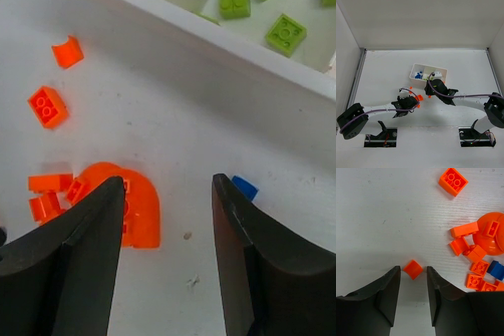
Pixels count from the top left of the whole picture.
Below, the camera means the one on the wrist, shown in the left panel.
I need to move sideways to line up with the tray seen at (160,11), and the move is 0.2 centimeters left.
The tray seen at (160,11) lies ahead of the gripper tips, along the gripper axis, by 4.8 centimeters.
